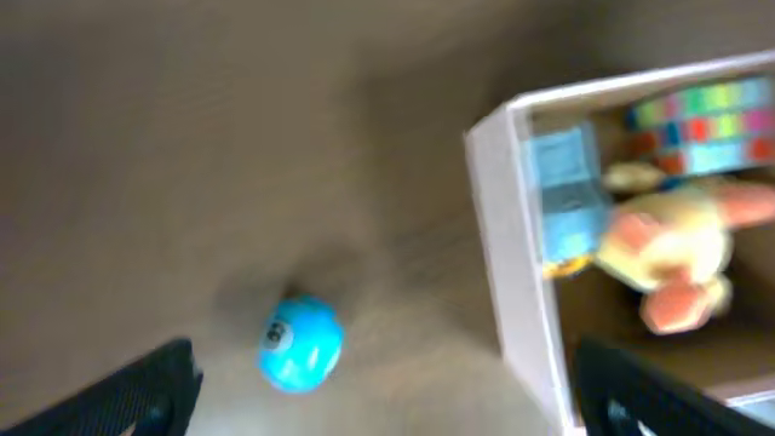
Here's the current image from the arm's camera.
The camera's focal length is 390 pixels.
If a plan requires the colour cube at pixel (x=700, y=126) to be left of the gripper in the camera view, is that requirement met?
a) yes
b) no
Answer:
b
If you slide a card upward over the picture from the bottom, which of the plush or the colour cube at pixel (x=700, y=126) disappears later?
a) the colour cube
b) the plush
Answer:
a
